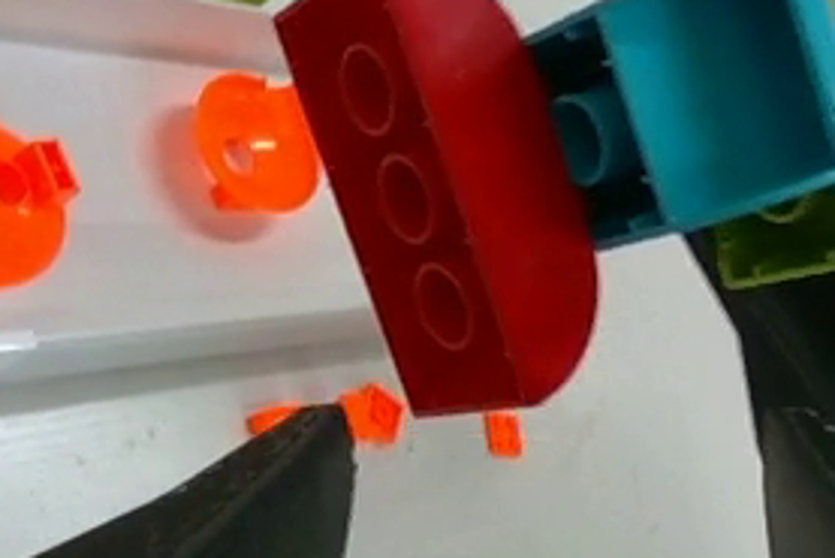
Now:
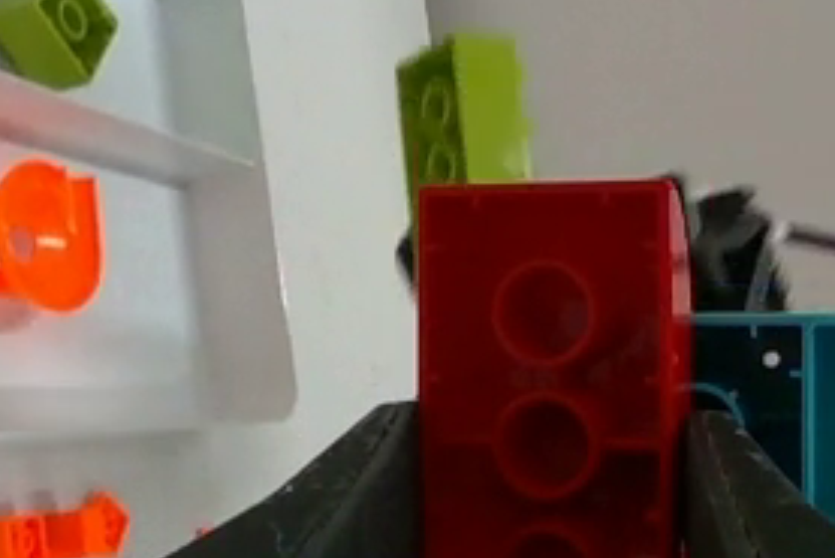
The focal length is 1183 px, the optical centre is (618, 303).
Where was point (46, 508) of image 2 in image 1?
[315, 399]
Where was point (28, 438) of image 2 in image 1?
[283, 337]
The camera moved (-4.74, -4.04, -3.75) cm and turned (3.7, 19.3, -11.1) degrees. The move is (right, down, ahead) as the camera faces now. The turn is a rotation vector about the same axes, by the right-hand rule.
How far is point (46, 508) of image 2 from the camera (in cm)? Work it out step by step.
In image 1: (315, 399)
Lens distortion: small
Without the rotation = (315, 399) rotated by (-3.7, -19.3, 11.1) degrees = (-196, 385)
Parallax in x = -196 - 46 = -242 px
Pixels from centre = -196 - 618 = -814 px
Depth = (focal length · move right - pixels from centre · move ahead) / parallax = (1183 · (-4.74) - (-814) · (-3.75)) / (-242) = (-5607.42 - 3052.5) / (-242) = -8659.92 / (-242) = 35.8 cm
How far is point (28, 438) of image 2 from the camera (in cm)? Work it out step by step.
In image 1: (283, 337)
Lens distortion: small
Without the rotation = (283, 337) rotated by (-3.7, -19.3, 11.1) degrees = (-221, 306)
Parallax in x = -221 - 28 = -249 px
Pixels from centre = -221 - 618 = -839 px
Depth = (focal length · move right - pixels from centre · move ahead) / parallax = (1183 · (-4.74) - (-839) · (-3.75)) / (-249) = (-5607.42 - 3146.25) / (-249) = -8753.67 / (-249) = 35.2 cm
